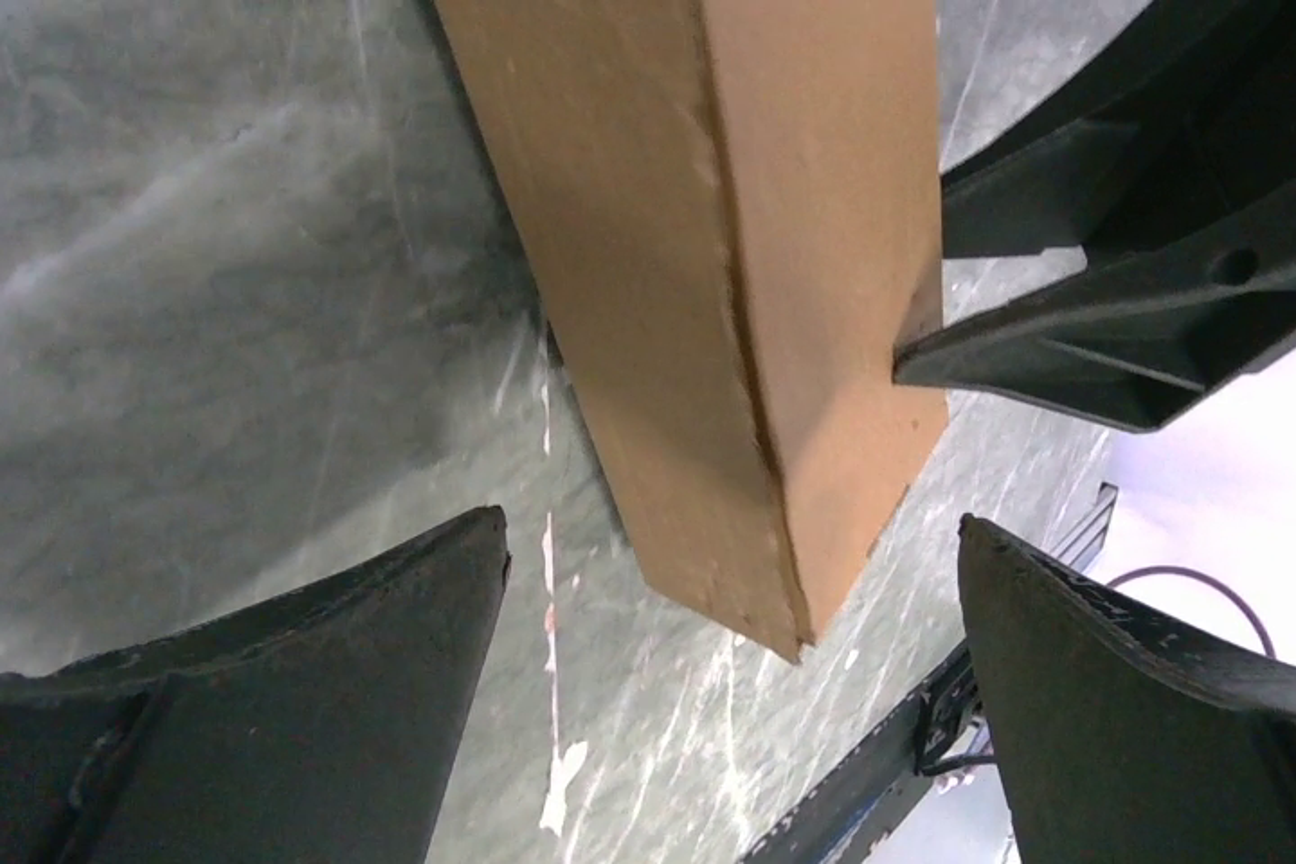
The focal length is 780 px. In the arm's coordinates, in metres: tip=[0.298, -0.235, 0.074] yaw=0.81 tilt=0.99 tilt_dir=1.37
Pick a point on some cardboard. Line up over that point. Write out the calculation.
Cardboard: pixel (713, 126)
Where the gripper would land: (527, 440)
Error right in the image ≈ 0.000 m
Error up in the image ≈ 0.071 m
Image right, in the arm's axes = (cos(yaw), sin(yaw)) = (cos(0.81), sin(0.81)) = (0.689, 0.724)
Image up, in the arm's axes = (-sin(yaw), cos(yaw)) = (-0.724, 0.689)
Move = error right · image right + error up · image up = 0.000 · (0.689, 0.724) + 0.071 · (-0.724, 0.689) = (-0.051, 0.049) m
Target = tip + move = (0.298, -0.235) + (-0.051, 0.049) = (0.247, -0.186) m
Distance to move = √((-0.051)² + 0.049²) = 0.071 m
Already lined up (within 0.02 m)? 0.071 ≥ 0.02, so no
